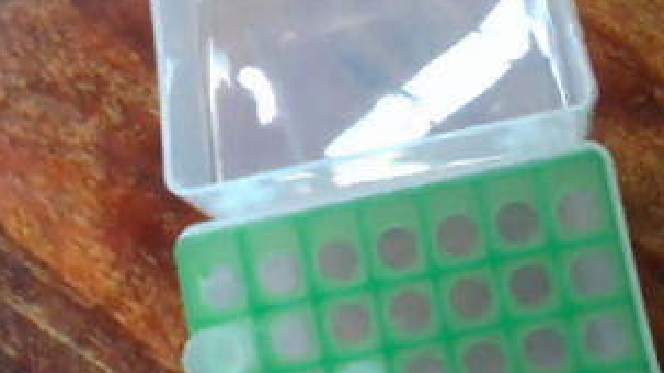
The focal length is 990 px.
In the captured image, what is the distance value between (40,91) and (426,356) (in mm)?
231

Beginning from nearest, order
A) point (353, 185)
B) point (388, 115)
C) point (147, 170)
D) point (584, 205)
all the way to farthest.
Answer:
point (584, 205), point (353, 185), point (388, 115), point (147, 170)

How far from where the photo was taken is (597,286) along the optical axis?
262 mm

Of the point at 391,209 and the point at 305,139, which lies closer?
the point at 391,209

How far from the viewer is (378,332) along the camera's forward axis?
0.888 feet

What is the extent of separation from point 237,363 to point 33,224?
18.6 cm

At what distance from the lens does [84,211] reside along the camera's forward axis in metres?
0.425

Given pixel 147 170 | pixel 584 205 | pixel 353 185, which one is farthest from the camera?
pixel 147 170

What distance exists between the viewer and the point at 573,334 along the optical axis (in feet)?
0.861

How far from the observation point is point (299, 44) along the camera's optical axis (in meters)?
0.383

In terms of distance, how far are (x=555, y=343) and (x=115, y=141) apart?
22.7cm

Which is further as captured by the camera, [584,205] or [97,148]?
[97,148]

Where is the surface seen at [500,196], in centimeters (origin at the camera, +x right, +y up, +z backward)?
(4.6, -0.3, -26.6)

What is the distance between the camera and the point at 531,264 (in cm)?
26.4

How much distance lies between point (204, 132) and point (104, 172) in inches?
4.42

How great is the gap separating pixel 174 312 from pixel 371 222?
0.171m

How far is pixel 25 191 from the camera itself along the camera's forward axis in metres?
0.429

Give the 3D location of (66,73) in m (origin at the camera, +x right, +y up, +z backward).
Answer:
(-0.108, 0.047, -0.425)

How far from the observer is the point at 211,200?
300 mm

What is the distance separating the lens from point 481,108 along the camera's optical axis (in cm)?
36.2

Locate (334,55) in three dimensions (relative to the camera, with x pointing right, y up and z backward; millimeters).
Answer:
(1, 50, -378)

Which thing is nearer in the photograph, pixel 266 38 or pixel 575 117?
pixel 575 117

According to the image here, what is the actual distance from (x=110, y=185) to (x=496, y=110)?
0.166 metres
